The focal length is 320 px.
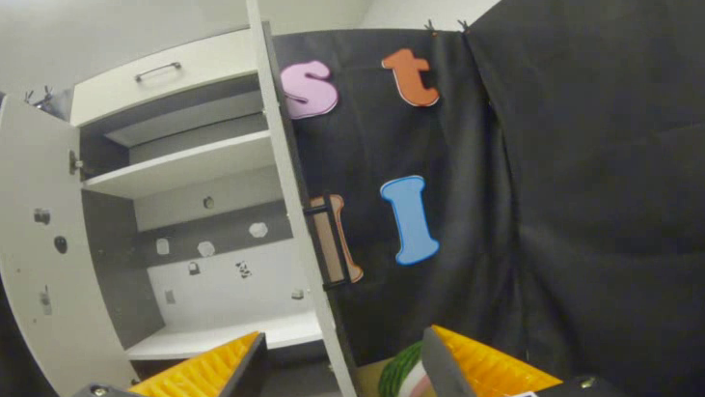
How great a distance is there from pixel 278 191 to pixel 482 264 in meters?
0.753

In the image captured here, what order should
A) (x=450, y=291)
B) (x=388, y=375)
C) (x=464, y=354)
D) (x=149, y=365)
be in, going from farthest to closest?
(x=450, y=291)
(x=388, y=375)
(x=149, y=365)
(x=464, y=354)

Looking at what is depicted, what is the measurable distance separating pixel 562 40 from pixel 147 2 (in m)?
2.369

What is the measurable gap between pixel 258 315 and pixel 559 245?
39.58 inches

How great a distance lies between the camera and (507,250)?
3.430 feet

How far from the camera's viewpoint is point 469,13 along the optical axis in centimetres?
122.4

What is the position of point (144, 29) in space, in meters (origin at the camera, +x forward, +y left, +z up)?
(1.497, 1.446, 1.377)

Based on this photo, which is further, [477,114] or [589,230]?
[477,114]

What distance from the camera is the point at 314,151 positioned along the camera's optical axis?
3.132 ft

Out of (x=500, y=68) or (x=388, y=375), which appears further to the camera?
(x=500, y=68)

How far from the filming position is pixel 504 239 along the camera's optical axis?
104.3 centimetres

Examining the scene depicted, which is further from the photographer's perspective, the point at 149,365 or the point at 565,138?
the point at 565,138

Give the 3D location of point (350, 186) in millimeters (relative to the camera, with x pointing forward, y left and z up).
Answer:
(963, 6, 41)

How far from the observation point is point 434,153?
41.23 inches

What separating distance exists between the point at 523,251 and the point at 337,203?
29.36 inches

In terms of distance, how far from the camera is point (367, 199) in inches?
38.20

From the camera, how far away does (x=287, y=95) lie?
949 mm

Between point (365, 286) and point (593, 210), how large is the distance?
79.3cm

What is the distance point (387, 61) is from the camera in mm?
1054

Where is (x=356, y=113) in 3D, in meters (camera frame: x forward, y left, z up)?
(0.996, -0.015, 0.322)

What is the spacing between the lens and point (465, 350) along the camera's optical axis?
0.120 meters

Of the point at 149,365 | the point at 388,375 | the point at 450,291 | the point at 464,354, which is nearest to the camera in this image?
the point at 464,354

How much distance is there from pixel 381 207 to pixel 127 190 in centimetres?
75.3
